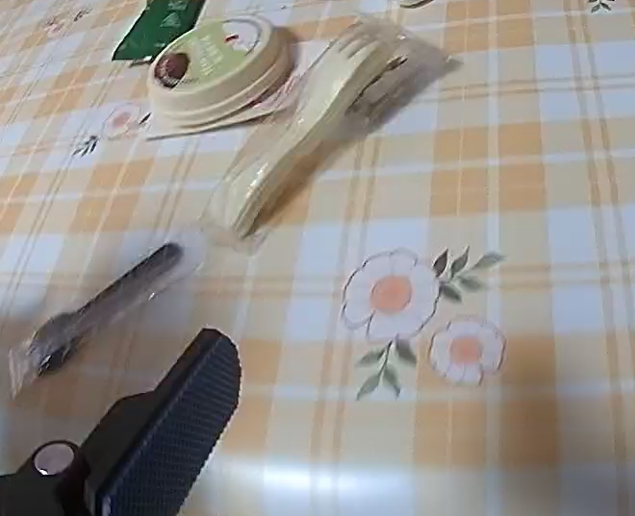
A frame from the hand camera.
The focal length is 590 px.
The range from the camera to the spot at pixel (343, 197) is 27 cm.
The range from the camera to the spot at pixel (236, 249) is 27 cm.
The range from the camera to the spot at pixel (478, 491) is 18 cm.
